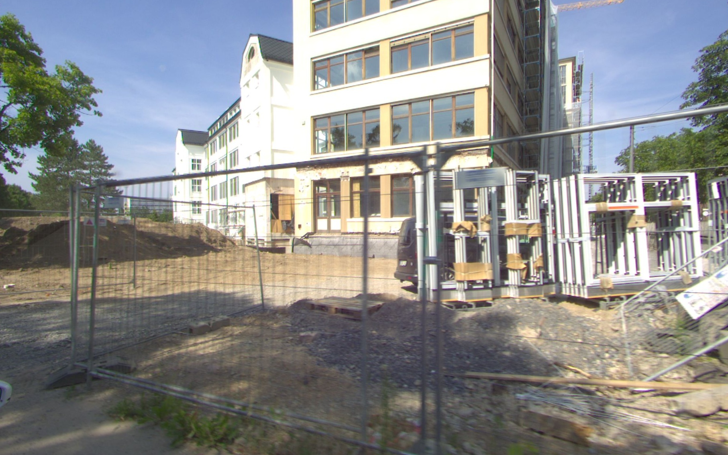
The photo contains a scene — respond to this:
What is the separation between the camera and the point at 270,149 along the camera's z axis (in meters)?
38.4

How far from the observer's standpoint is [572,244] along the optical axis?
25.4ft

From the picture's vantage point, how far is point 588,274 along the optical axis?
24.5 ft

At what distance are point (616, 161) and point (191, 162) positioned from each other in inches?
2771

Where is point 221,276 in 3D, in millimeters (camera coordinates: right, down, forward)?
(-4691, 1567, 12883)

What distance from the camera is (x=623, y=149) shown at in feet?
162

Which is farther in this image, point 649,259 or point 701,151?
point 701,151

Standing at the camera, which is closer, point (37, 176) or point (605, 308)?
point (605, 308)

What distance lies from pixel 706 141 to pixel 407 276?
20.0 m

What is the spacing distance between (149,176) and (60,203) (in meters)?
78.7

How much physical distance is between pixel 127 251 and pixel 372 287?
46.6 ft

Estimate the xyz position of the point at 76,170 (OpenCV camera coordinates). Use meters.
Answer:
(-50.05, -9.54, 68.12)

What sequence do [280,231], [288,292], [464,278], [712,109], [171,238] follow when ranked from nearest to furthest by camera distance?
[712,109] → [464,278] → [288,292] → [171,238] → [280,231]

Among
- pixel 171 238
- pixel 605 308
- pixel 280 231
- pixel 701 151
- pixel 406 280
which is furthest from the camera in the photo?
pixel 280 231

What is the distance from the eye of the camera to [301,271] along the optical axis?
14189 mm

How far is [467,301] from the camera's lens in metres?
6.89

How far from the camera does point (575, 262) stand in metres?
7.77

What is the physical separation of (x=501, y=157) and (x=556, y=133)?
24.3 meters

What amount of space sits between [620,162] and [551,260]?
5206 cm

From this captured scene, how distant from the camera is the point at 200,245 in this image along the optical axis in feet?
81.9

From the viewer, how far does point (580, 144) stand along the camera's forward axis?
65.4 meters

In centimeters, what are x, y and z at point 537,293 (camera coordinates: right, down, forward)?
(323, 118, 735)

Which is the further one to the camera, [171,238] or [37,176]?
[37,176]
